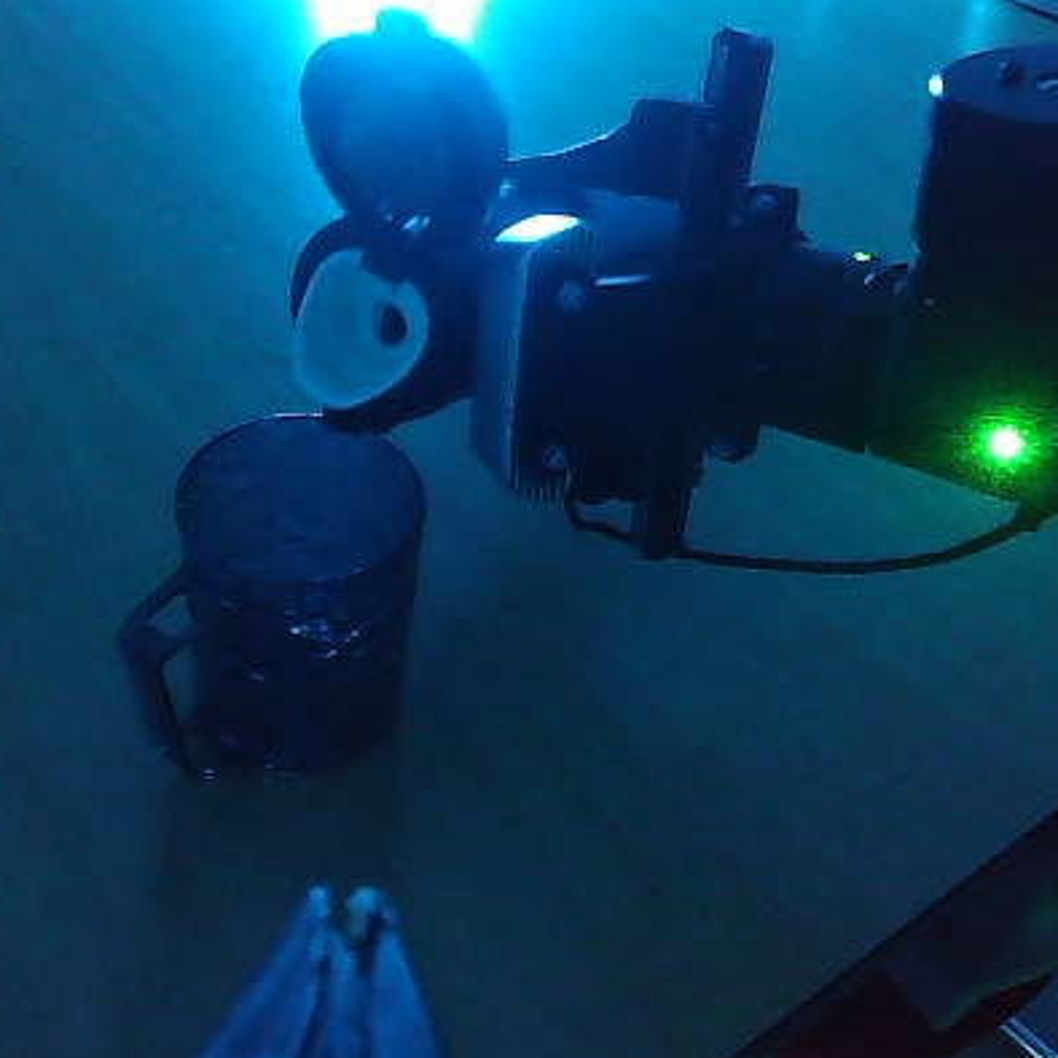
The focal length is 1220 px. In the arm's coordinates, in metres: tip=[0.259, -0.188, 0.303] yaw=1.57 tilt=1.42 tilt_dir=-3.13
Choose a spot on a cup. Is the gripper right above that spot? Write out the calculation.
Cup: pixel (296, 621)
Where the gripper would land: below the image
Offset right in the image ≈ -0.043 m
Offset up in the image ≈ 0.205 m
Image right, in the arm's axes = (cos(yaw), sin(yaw)) = (cos(1.57), sin(1.57)) = (0.001, 1.000)
Image up, in the arm's axes = (-sin(yaw), cos(yaw)) = (-1.000, 0.001)
Move = offset right · image right + offset up · image up = -0.043 · (0.001, 1.000) + 0.205 · (-1.000, 0.001) = (-0.205, -0.043) m
New position = tip + move = (0.259, -0.188) + (-0.205, -0.043) = (0.054, -0.231) m
Distance to move = √((-0.205)² + (-0.043)²) = 0.209 m
Lined up (within 0.02 m)? 0.209 ≥ 0.02, so no
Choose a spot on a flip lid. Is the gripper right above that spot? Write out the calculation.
Flip lid: pixel (404, 124)
Where the gripper would land: below the image
Offset right in the image ≈ -0.009 m
Offset up in the image ≈ 0.255 m
Image right, in the arm's axes = (cos(yaw), sin(yaw)) = (cos(1.57), sin(1.57)) = (0.001, 1.000)
Image up, in the arm's axes = (-sin(yaw), cos(yaw)) = (-1.000, 0.001)
Move = offset right · image right + offset up · image up = -0.009 · (0.001, 1.000) + 0.255 · (-1.000, 0.001) = (-0.255, -0.009) m
New position = tip + move = (0.259, -0.188) + (-0.255, -0.009) = (0.004, -0.197) m
Distance to move = √((-0.255)² + (-0.009)²) = 0.255 m
Lined up (within 0.02 m)? 0.255 ≥ 0.02, so no
